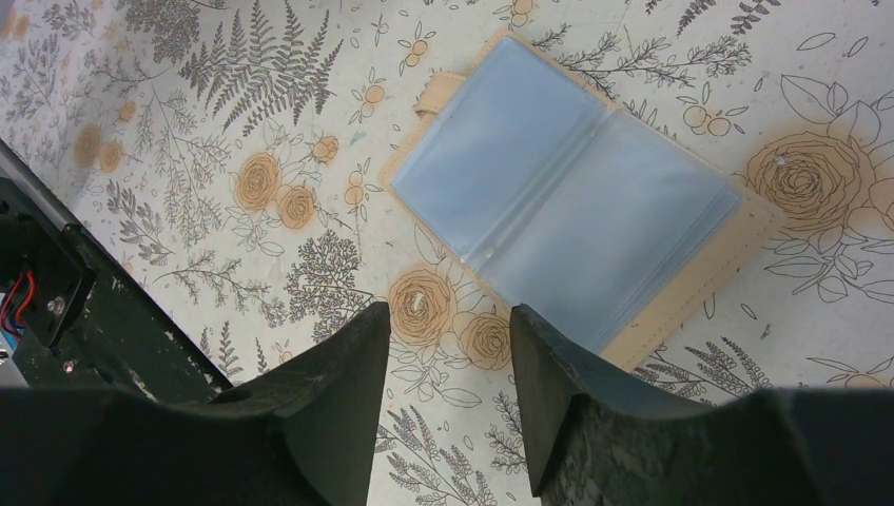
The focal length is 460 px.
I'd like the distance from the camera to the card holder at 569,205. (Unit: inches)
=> around 8.0 inches
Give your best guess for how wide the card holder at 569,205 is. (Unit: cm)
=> around 10.0 centimeters
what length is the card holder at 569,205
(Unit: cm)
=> around 16.5 centimeters
